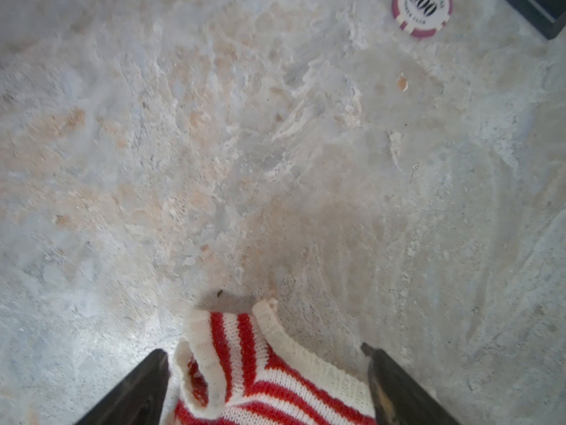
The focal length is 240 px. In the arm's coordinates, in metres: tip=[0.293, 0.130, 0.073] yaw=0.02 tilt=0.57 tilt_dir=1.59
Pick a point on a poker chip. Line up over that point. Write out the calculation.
Poker chip: at (421, 10)
Where the gripper would land: (260, 333)
Gap right in the picture ≈ 0.109 m
Gap up in the picture ≈ 0.193 m
Picture right, in the arm's axes = (cos(yaw), sin(yaw)) = (cos(0.02), sin(0.02)) = (1.000, 0.020)
Picture up, in the arm's axes = (-sin(yaw), cos(yaw)) = (-0.020, 1.000)
Move = gap right * picture right + gap up * picture up = 0.109 * (1.000, 0.020) + 0.193 * (-0.020, 1.000) = (0.105, 0.195) m
New position = tip + move = (0.293, 0.130) + (0.105, 0.195) = (0.398, 0.325) m
Length of the move = sqrt(0.105^2 + 0.195^2) = 0.221 m
Lined up to begin with (within 0.02 m)? 0.221 >= 0.02, so no
